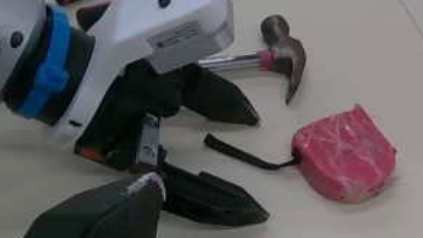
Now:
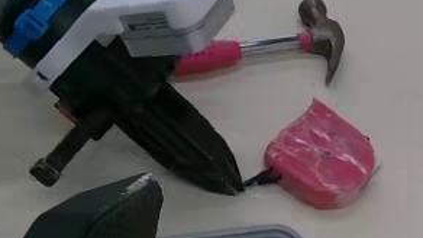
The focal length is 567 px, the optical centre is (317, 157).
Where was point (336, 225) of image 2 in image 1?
out of view
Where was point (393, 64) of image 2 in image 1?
[354, 84]
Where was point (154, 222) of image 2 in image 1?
on the gripper
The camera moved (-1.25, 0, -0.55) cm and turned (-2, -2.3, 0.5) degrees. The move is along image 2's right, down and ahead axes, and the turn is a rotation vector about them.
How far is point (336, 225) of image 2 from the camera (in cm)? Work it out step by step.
In image 1: out of view, so can't triangulate
Depth by eye ≈ 31.4 cm
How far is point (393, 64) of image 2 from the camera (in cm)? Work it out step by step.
In image 1: (354, 84)
Lens distortion: small
Corrected for the turn = (354, 84) rotated by (2, 2.3, -0.5) degrees = (376, 63)
Shift in x = 376 - 393 = -17 px
Pixels from centre = 376 - 317 = 59 px
Depth = (focal length × move right - pixels from centre × move ahead) / shift = (567 × (-1.25) - 59 × (-0.55)) / (-17) = (-708.75 - (-32.45)) / (-17) = -676.3 / (-17) = 39.8 cm
